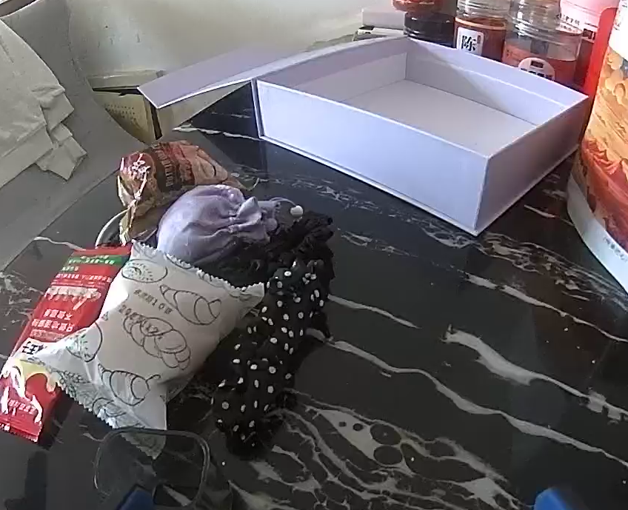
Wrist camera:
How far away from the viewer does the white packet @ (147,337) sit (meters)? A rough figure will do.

The camera is 0.19 meters from the white packet @ (147,337).

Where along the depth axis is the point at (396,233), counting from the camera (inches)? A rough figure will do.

Depth: 12 inches.

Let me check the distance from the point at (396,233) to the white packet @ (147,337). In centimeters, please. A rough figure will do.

Roughly 18 centimeters in a straight line.

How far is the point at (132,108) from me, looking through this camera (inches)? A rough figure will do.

Estimated at 41 inches.

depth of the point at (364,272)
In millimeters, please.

Estimated at 275 millimeters.

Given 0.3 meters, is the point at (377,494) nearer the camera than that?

Yes

